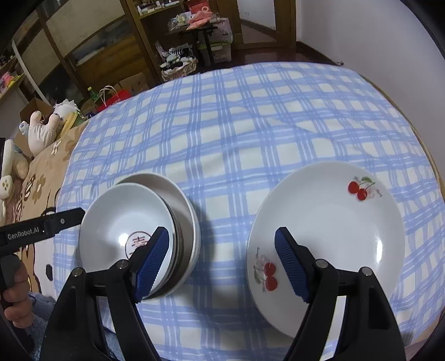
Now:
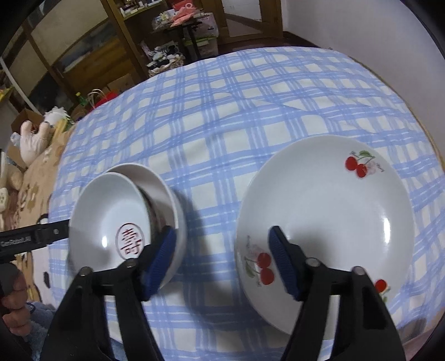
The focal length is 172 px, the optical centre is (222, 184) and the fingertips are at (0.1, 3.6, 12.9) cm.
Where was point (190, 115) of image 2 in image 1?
[207, 127]
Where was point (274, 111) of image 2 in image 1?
[287, 132]
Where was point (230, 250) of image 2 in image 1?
[239, 258]
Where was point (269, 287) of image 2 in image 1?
[272, 293]
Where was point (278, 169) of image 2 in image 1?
[288, 190]
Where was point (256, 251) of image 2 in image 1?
[263, 261]
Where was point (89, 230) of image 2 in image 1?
[104, 231]
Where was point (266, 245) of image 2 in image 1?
[273, 254]
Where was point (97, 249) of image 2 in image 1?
[108, 250]
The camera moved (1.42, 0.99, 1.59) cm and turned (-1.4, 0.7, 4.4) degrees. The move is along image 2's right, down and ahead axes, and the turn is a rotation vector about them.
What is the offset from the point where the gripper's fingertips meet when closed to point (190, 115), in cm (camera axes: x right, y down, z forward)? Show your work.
Same point in image 1: (207, 127)
Lens distortion: too large to triangulate
Depth ~ 23.1 cm
Right of the camera ~ -4.6 cm
Down from the camera ~ -10.0 cm
Offset = (right, down, depth) - fingertips = (-4.6, -10.0, 23.1) - (0.1, 3.6, 12.9) = (-4.7, -13.6, 10.2) cm
Would the fingertips close on that exact spot? no
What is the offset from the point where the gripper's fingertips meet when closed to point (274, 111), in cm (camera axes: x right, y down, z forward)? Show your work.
Same point in image 1: (287, 132)
Lens distortion: too large to triangulate
Depth ~ 19.6 cm
Right of the camera ~ 6.6 cm
Down from the camera ~ -9.2 cm
Offset = (right, down, depth) - fingertips = (6.6, -9.2, 19.6) - (0.1, 3.6, 12.9) = (6.5, -12.8, 6.7) cm
Would the fingertips close on that exact spot? no
